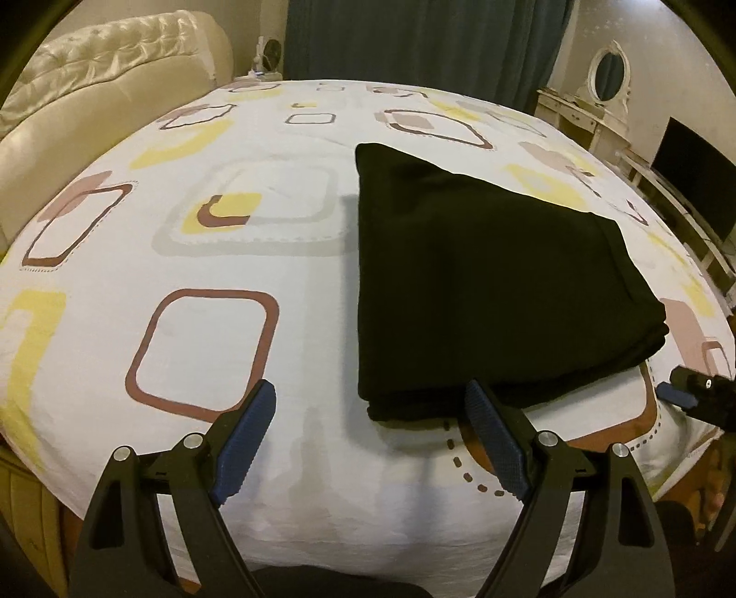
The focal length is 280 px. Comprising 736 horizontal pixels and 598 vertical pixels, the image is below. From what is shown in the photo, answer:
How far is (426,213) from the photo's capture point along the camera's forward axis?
0.19 metres

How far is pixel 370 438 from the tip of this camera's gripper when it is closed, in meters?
0.04

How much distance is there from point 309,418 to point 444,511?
0.09 meters

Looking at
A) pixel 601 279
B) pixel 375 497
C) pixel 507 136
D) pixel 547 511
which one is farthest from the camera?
pixel 507 136

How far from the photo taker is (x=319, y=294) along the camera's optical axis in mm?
196

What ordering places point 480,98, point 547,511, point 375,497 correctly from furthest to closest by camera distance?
point 480,98 → point 375,497 → point 547,511

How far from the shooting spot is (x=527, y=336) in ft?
0.45

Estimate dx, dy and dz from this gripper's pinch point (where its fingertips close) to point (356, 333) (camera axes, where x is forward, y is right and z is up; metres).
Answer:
(0.048, -0.010, 0.017)

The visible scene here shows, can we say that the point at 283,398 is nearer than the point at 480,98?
Yes

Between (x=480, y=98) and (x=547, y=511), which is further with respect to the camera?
(x=480, y=98)

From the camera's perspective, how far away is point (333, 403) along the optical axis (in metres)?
0.15

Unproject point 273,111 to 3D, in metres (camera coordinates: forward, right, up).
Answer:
(0.565, -0.250, 0.495)

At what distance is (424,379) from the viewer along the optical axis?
0.12m

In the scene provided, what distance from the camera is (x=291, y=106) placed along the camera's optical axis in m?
0.60

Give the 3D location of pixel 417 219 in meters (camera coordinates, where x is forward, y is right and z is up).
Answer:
(0.180, 0.030, 0.057)

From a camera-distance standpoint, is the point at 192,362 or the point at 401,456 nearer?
the point at 401,456

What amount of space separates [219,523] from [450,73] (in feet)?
9.99

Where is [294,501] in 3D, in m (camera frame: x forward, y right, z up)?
(0.111, -0.038, -0.097)

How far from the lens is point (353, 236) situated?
24.1 centimetres

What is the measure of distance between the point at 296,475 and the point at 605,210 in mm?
648

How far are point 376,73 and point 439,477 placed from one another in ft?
9.55

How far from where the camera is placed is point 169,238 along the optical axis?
22.8cm

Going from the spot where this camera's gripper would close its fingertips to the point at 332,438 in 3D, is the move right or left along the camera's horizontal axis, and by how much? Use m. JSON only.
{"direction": "left", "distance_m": 0.020}

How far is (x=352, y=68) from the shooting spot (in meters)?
1.94

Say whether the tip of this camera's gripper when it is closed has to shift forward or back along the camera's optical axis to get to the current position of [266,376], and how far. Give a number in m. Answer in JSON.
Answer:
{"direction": "forward", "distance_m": 0.022}

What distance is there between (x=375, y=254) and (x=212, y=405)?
128 mm

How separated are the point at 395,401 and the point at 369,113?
0.66 m
